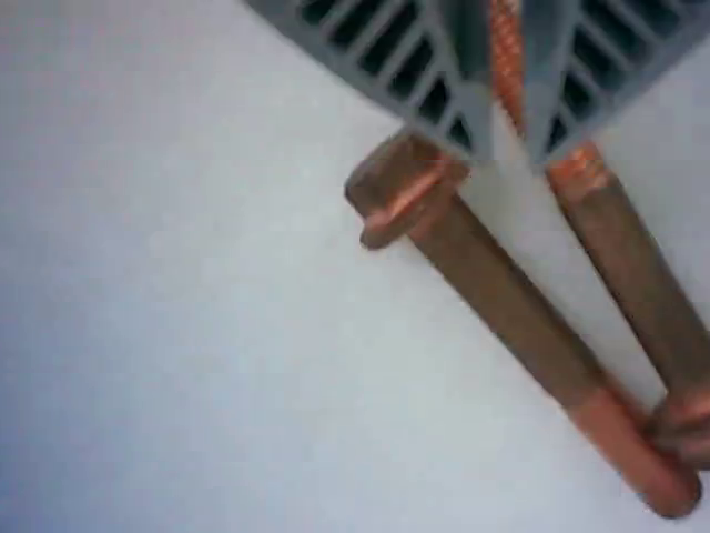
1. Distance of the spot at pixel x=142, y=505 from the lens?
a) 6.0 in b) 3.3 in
a) 6.0 in
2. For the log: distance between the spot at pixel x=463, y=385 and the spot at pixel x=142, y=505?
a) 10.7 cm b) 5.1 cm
a) 10.7 cm
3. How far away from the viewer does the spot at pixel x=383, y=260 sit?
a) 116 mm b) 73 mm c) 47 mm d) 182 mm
d) 182 mm
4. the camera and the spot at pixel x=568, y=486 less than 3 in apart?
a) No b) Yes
a) No
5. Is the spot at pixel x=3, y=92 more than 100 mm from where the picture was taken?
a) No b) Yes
b) Yes
